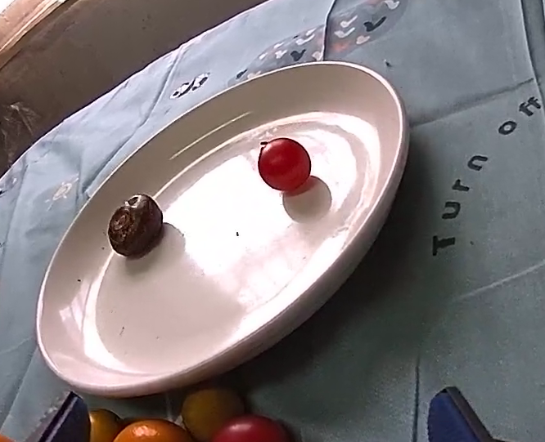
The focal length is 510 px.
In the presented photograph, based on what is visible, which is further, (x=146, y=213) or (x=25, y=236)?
(x=25, y=236)

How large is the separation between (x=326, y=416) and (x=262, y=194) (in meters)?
0.155

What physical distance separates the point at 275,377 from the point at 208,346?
4.4 centimetres

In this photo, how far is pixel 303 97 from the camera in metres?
0.338

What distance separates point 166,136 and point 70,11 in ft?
2.914

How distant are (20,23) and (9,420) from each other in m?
1.133

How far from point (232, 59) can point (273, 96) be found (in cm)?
19.1

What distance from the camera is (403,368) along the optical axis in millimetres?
177

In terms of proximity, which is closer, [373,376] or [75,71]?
[373,376]

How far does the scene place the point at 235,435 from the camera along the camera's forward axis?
171 mm

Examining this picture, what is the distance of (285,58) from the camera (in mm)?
404

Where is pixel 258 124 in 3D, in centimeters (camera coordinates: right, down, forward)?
(-1.0, -7.0, 36.1)

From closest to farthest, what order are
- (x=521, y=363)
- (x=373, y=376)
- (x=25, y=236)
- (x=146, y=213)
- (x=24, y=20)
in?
(x=521, y=363), (x=373, y=376), (x=146, y=213), (x=25, y=236), (x=24, y=20)

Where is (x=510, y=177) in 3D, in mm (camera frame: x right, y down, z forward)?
(104, -21, 204)

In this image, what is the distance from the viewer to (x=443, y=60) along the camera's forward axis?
11.44 inches

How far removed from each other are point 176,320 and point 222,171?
12.4cm

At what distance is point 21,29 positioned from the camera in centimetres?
108.9

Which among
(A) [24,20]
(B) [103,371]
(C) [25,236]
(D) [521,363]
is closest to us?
(D) [521,363]

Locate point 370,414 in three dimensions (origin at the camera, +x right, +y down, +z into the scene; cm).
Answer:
(3.6, 7.0, 17.0)

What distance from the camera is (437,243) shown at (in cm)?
20.8

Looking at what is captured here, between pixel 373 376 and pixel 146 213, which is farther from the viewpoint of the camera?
pixel 146 213

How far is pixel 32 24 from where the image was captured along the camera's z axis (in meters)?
1.073

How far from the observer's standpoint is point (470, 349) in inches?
6.53
